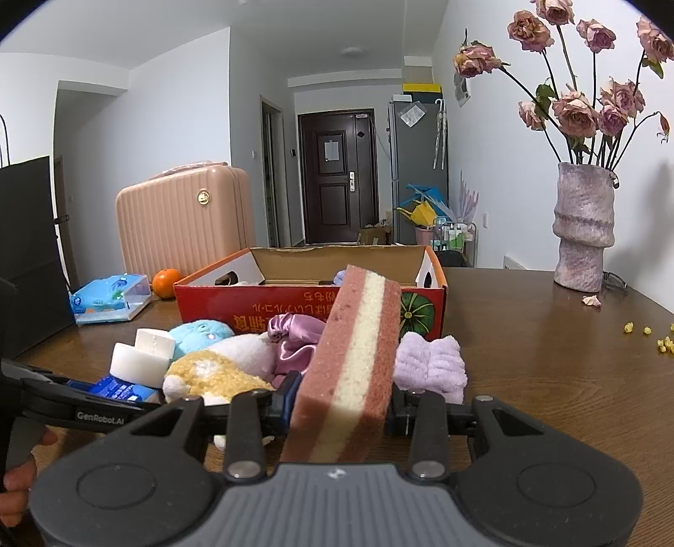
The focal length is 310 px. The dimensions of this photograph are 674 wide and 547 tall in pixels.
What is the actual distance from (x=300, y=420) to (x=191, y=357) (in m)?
0.163

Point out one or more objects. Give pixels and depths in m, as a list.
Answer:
- upright pink-and-cream sponge (354,358): 0.107 m

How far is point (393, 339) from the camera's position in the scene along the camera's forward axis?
0.120 m

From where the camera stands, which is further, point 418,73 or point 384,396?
point 418,73

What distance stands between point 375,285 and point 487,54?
419 mm

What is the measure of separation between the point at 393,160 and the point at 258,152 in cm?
150.6

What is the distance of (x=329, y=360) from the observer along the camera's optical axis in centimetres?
10.3

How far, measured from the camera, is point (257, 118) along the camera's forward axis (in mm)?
3006

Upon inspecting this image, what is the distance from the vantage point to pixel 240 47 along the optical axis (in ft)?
7.554

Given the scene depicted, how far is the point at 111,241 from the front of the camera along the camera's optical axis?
3.018 m

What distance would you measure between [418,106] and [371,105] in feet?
6.099

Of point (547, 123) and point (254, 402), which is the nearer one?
point (254, 402)

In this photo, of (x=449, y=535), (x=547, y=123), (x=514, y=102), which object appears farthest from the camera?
(x=514, y=102)

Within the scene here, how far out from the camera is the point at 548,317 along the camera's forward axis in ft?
1.247

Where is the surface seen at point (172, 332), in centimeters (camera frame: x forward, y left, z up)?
(32.0, 18.7, -3.2)

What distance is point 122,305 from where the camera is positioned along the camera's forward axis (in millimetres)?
431

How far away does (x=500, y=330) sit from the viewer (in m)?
0.358

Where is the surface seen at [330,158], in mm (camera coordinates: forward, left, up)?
(4475, 108, 2242)
